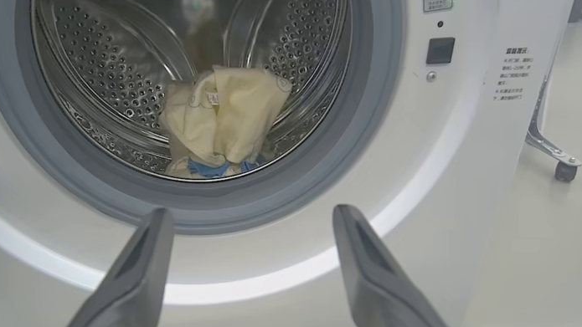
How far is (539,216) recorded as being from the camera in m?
1.09

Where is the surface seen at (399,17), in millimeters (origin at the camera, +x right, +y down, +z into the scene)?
(81, -110, 319)

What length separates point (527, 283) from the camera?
85.1 cm

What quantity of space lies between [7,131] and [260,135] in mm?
260

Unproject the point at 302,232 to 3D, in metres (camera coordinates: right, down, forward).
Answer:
(0.011, 0.067, 0.403)

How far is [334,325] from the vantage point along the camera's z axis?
0.47 m

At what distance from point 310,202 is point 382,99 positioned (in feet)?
0.38

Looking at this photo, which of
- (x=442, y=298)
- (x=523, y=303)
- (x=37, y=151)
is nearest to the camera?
(x=37, y=151)

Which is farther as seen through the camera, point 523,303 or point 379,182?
point 523,303

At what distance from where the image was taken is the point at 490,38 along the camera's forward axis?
0.33 metres

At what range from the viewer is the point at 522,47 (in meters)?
0.33

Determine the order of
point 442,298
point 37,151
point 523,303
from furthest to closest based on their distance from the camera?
point 523,303 > point 442,298 > point 37,151

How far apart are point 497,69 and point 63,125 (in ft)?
1.16

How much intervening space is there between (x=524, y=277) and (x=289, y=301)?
2.131 feet

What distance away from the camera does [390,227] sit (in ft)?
1.31

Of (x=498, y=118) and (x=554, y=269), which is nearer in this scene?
(x=498, y=118)

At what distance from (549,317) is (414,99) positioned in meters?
0.66

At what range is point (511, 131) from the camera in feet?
1.20

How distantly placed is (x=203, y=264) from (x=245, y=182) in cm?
9.4

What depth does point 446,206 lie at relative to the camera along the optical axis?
397mm

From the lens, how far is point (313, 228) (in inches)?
15.86

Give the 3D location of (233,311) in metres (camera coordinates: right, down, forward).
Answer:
(-0.061, 0.159, 0.428)
